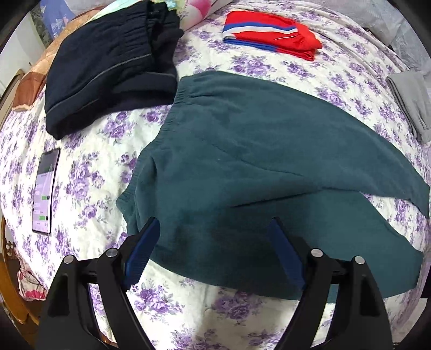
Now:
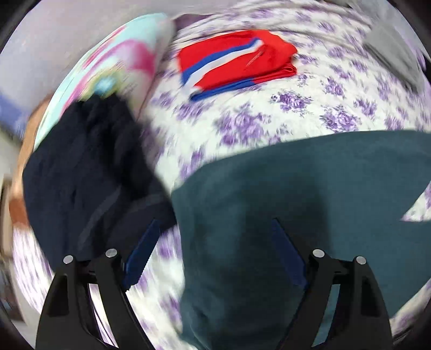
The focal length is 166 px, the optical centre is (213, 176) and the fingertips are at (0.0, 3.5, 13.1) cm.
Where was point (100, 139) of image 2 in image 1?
[153, 25]
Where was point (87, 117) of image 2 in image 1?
[151, 11]
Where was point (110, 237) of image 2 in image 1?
[118, 85]
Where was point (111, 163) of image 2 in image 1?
[152, 40]
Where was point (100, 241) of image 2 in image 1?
[109, 84]
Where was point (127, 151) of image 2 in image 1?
[166, 41]
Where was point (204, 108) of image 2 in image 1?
[230, 48]
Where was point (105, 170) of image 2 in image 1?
[147, 41]
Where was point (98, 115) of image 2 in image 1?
[158, 14]
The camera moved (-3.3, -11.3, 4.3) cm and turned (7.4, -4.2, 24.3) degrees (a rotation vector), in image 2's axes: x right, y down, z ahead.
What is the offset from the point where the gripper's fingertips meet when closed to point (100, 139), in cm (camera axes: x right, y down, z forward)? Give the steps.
In image 1: (153, 25)
Lens distortion: too large to triangulate
Depth by eye ≈ 15.4 cm
Right of the camera ≈ -13.0 cm
Down from the camera ≈ -4.2 cm
From the fingertips = (right, down, depth) − fingertips = (-13.0, -4.2, 15.4) − (0.0, 3.5, 13.1) = (-13.0, -7.7, 2.3) cm
If I closed now, would that point be between the fingertips? no
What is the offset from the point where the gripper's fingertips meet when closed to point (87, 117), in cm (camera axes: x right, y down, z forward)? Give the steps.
In image 1: (151, 11)
Lens distortion: too large to triangulate
Depth by eye ≈ 14.9 cm
Right of the camera ≈ -15.5 cm
Down from the camera ≈ -7.2 cm
From the fingertips = (right, down, depth) − fingertips = (-15.5, -7.2, 14.9) − (0.0, 3.5, 13.1) = (-15.5, -10.7, 1.8) cm
If I closed now, would that point be between the fingertips? no
